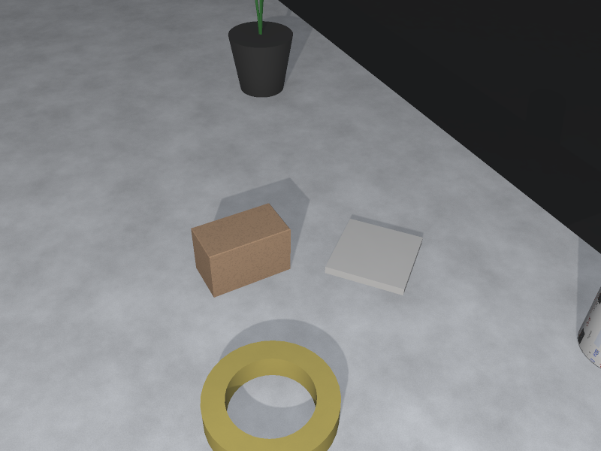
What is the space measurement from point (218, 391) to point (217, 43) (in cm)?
73.6

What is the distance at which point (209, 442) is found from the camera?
484mm

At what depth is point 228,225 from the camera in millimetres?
607

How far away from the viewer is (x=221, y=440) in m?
0.466

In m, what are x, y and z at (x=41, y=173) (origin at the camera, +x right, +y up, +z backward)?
(-0.329, 0.066, -0.766)

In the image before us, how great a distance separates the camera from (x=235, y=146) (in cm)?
82.1

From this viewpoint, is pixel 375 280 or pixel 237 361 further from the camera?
pixel 375 280

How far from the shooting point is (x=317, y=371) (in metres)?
0.515

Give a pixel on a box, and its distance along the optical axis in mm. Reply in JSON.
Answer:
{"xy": [241, 249], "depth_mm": 587}

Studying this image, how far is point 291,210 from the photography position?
0.718 meters

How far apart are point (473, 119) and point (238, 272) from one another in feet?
6.052

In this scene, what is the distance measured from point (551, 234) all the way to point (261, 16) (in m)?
0.500

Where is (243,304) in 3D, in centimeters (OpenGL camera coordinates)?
(-5.8, -7.9, -60.4)

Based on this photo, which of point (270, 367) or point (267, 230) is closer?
point (270, 367)

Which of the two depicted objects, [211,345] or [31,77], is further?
[31,77]

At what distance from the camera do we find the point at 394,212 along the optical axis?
71.8cm

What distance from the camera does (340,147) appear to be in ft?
2.697

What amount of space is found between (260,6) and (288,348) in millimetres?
537
